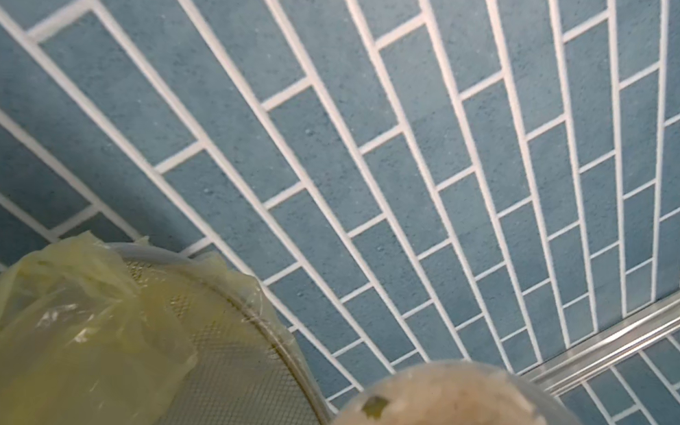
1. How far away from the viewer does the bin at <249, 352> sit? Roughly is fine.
29 centimetres
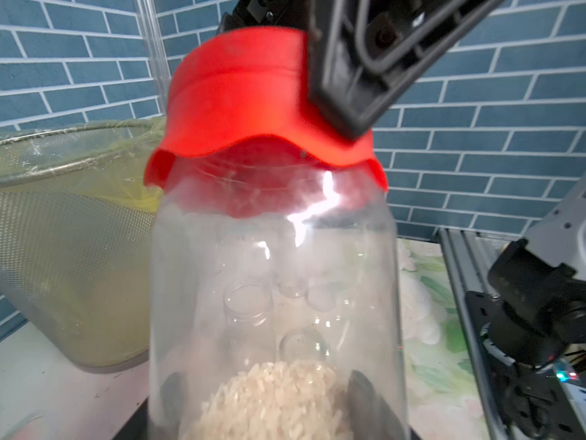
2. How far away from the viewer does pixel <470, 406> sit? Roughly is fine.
31 centimetres
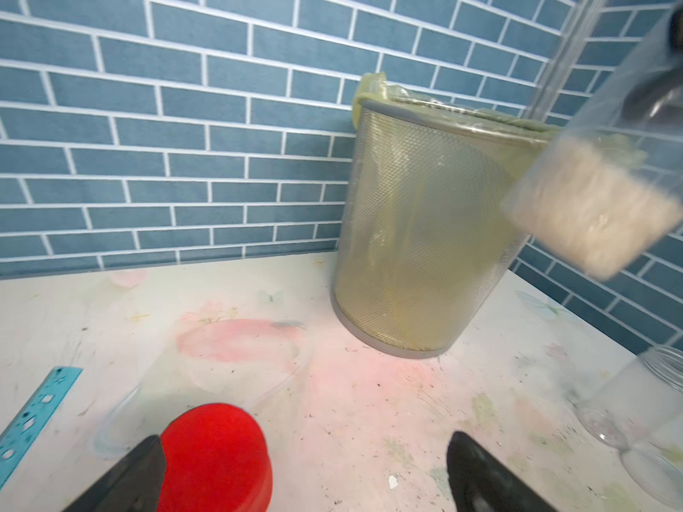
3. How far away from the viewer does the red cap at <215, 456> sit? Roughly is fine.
14 centimetres
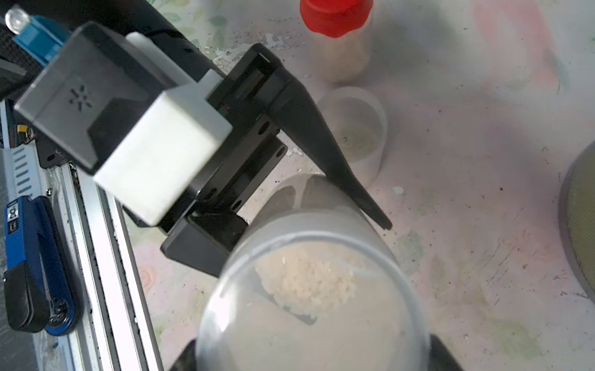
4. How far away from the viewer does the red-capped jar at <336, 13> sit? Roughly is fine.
32 centimetres
